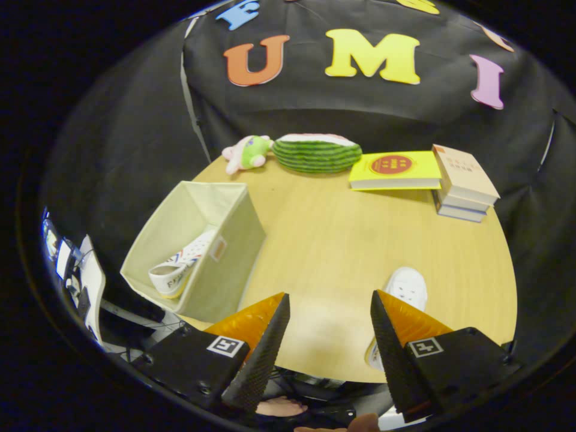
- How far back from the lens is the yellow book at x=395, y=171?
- 46.9 cm
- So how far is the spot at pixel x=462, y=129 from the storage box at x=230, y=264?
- 93.7 cm
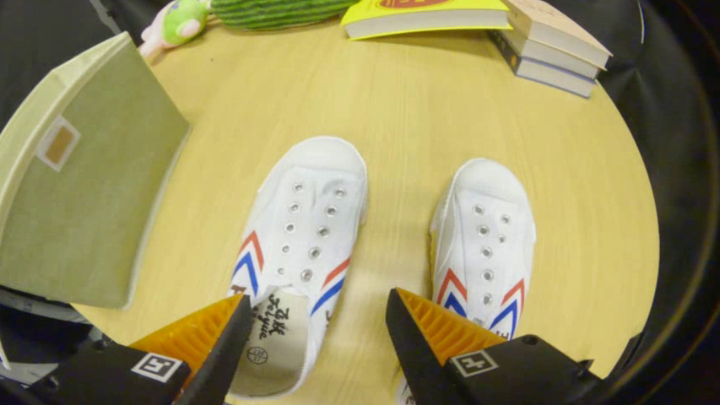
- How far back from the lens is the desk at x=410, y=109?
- 29.1 cm
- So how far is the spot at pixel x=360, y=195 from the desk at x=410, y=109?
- 15.5 cm
